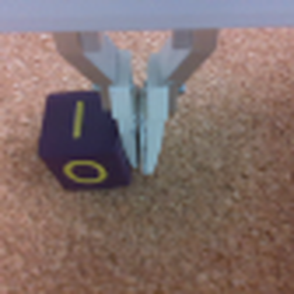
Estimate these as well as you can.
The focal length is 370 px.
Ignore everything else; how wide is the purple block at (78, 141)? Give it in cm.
3.4 cm
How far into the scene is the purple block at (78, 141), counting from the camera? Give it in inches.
6.0 in
